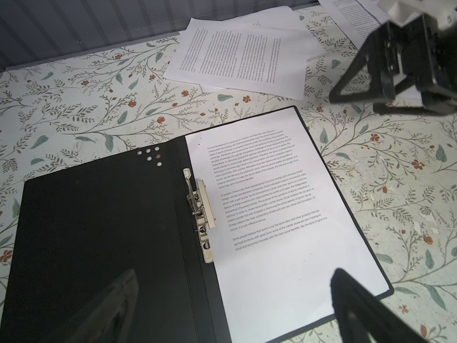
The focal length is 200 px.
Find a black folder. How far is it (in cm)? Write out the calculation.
Location: (88, 265)
Opposite edges: (8, 283), (202, 239)
Span in pixels = sqrt((202 - 8)^2 + (283 - 239)^2) = 199 px
Physical span: about 26.4 cm
Depth = focal length * physical span / span in pixels = 200 * 26.4 / 199 = 26.5 cm
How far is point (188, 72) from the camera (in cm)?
42.6
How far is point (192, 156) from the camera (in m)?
0.339
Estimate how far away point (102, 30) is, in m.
0.471
